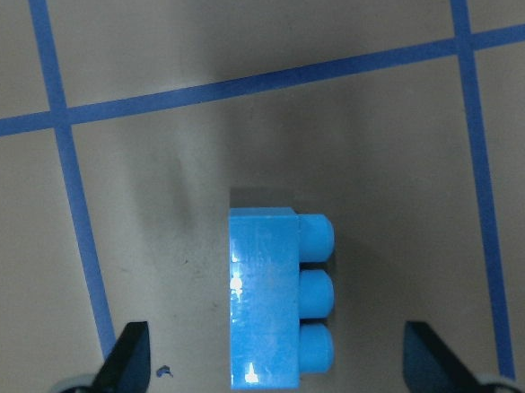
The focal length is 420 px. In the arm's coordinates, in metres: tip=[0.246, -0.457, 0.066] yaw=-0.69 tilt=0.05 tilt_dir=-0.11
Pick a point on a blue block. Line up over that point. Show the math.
Blue block: pixel (267, 307)
Going straight down, the gripper lands at: (270, 292)
Offset right in the image ≈ -0.001 m
Offset up in the image ≈ -0.007 m
Image right, in the arm's axes = (cos(yaw), sin(yaw)) = (cos(-0.69), sin(-0.69)) = (0.771, -0.637)
Image up, in the arm's axes = (-sin(yaw), cos(yaw)) = (0.637, 0.771)
Move = offset right × image right + offset up × image up = -0.001 × (0.771, -0.637) + (-0.007) × (0.637, 0.771) = (-0.005, -0.005) m
New position = tip + move = (0.246, -0.457) + (-0.005, -0.005) = (0.241, -0.462) m
Distance to move = √((-0.005)² + (-0.005)²) = 0.007 m
Already lined up (within 0.02 m)? 0.007 < 0.02, so yes
